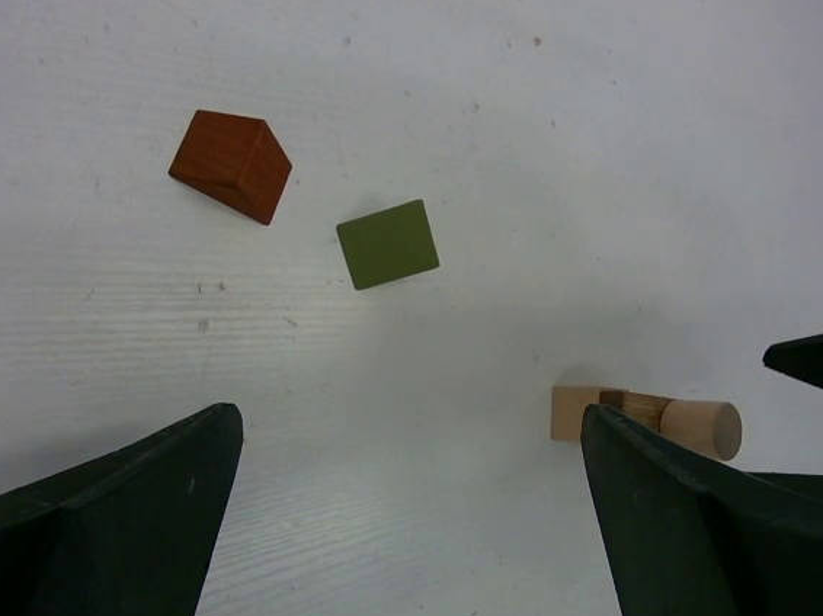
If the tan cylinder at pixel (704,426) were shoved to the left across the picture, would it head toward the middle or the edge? The middle
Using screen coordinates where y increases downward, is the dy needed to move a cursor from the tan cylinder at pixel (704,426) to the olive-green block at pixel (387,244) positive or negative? Negative
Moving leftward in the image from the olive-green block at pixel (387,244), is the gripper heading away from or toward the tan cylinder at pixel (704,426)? Away from
